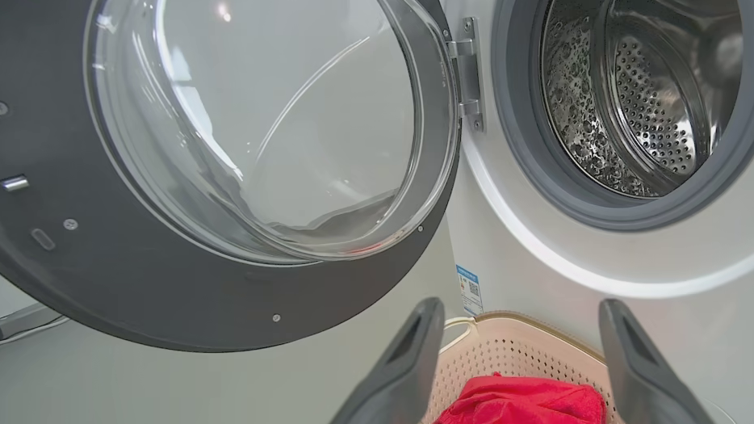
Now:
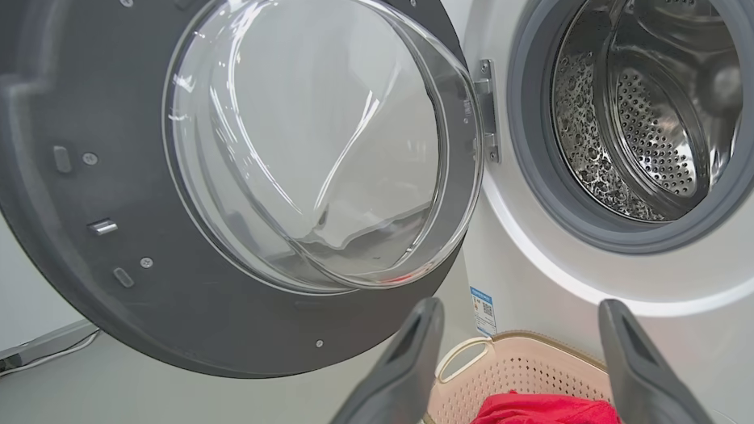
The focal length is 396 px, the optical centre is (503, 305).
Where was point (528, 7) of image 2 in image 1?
out of view
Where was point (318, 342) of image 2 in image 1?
[275, 317]
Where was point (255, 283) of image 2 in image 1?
[200, 252]
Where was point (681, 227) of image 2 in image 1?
[675, 201]
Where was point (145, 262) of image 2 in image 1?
[69, 223]
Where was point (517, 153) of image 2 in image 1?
[503, 123]
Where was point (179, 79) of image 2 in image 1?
[103, 19]
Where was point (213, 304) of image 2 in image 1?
[151, 273]
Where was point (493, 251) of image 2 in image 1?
[479, 228]
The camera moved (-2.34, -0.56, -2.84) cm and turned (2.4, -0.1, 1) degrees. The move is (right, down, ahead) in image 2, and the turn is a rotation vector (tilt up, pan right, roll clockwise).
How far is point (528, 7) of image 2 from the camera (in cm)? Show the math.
Same point in image 1: out of view, so can't triangulate
Depth by eye: about 43.2 cm
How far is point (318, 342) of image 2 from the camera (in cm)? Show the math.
Same point in image 1: (275, 317)
Lens distortion: small
Corrected for the turn = (275, 317) rotated by (-2.4, 0.1, -1) degrees = (276, 338)
Parallax in x = 276 - 318 = -42 px
Pixels from centre = 276 - 503 = -227 px
Depth = (focal length * move right - pixels from centre * move ahead) / parallax = (396 * (-2.34) - (-227) * (-2.84)) / (-42) = (-926.64 - 644.68) / (-42) = -1571.32 / (-42) = 37.4 cm
